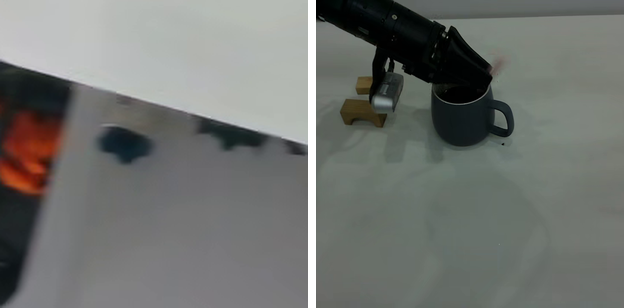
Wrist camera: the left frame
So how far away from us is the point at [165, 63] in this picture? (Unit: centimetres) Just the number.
53
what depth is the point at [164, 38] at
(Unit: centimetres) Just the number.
47
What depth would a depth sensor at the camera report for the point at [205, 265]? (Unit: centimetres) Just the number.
151
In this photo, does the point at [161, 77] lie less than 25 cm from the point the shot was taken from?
No.
